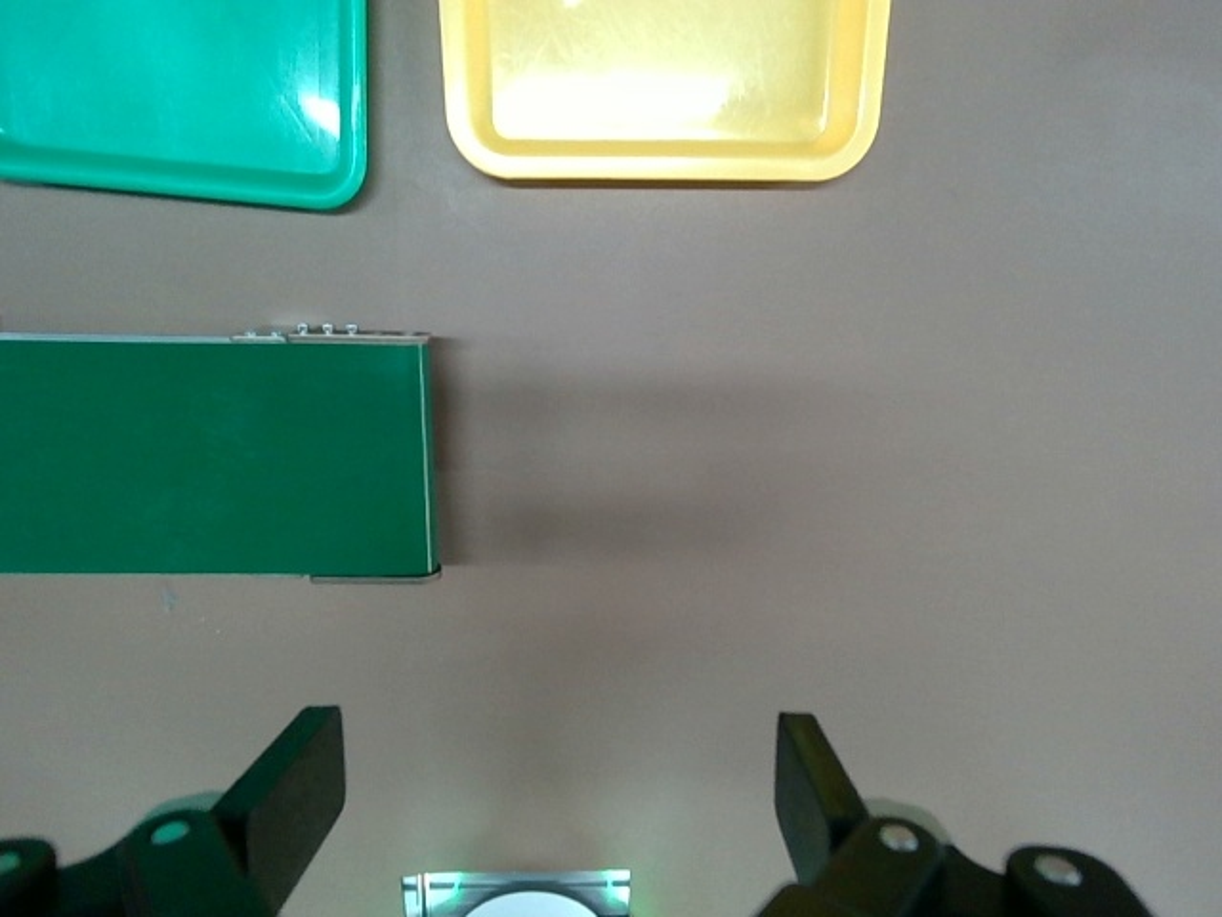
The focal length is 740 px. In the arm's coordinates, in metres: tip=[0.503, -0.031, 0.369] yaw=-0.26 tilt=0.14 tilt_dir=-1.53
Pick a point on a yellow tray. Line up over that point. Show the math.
Yellow tray: at (625, 90)
Going straight down, the gripper lands at: (572, 415)
Gap right in the image ~ 0.037 m
Gap up in the image ~ 0.210 m
Image right, in the arm's axes = (cos(yaw), sin(yaw)) = (cos(-0.26), sin(-0.26)) = (0.966, -0.257)
Image up, in the arm's axes = (-sin(yaw), cos(yaw)) = (0.257, 0.966)
Move = gap right * image right + gap up * image up = 0.037 * (0.966, -0.257) + 0.210 * (0.257, 0.966) = (0.090, 0.193) m
Target = tip + move = (0.503, -0.031) + (0.090, 0.193) = (0.593, 0.162) m
Distance to move = sqrt(0.090**2 + 0.193**2) = 0.213 m
Already lined up (within 0.02 m)? 0.213 >= 0.02, so no
